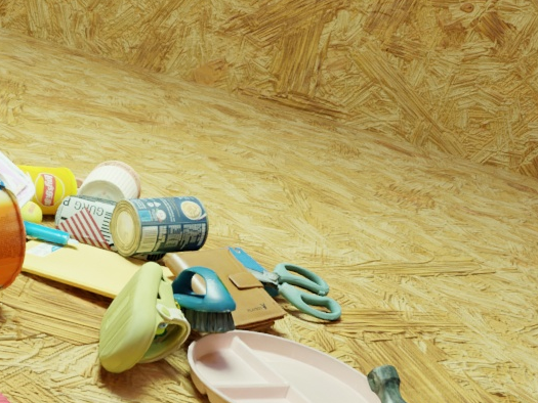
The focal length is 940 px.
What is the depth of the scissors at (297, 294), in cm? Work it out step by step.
Edge pixels: (252, 270), (340, 317)
Actual span across the view ≈ 13.3 cm
Apparent span = sqrt((340 - 252)^2 + (317 - 270)^2) = 100 px
Depth = focal length * actual span / apparent span = 940 * 13.3 / 100 = 125.0 cm
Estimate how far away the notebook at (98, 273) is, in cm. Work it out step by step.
Edge pixels: (22, 271), (157, 264)
Actual span across the view ≈ 16.8 cm
Apparent span = sqrt((157 - 22)^2 + (271 - 264)^2) = 135 px
Depth = focal length * actual span / apparent span = 940 * 16.8 / 135 = 117.0 cm
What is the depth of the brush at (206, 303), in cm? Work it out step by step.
Edge pixels: (204, 266), (204, 333)
Actual span across the view ≈ 7.6 cm
Apparent span = 333 - 266 = 67 px
Depth = focal length * actual span / apparent span = 940 * 7.6 / 67 = 106.6 cm
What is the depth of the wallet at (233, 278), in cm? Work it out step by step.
Edge pixels: (182, 252), (269, 325)
Actual span across the view ≈ 14.2 cm
Apparent span = sqrt((269 - 182)^2 + (325 - 252)^2) = 114 px
Depth = focal length * actual span / apparent span = 940 * 14.2 / 114 = 117.1 cm
